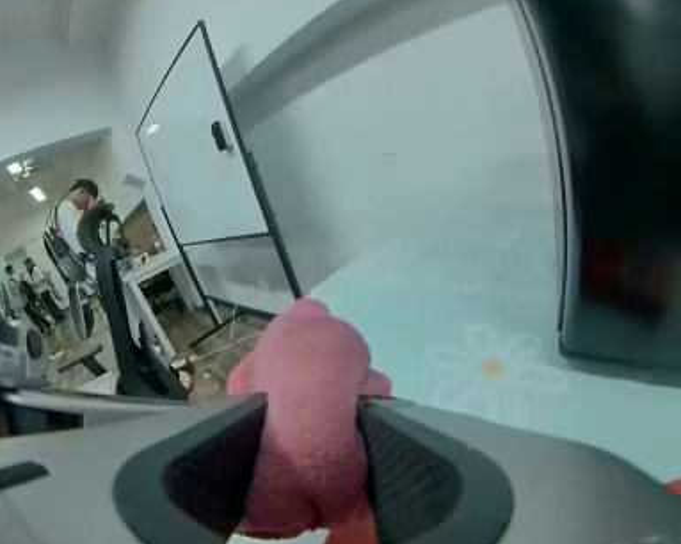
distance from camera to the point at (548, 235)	48.9 cm
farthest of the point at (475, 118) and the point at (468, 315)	the point at (475, 118)
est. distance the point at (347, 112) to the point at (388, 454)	102.1 cm
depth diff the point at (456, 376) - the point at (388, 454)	20.3 cm
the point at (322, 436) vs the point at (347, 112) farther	the point at (347, 112)
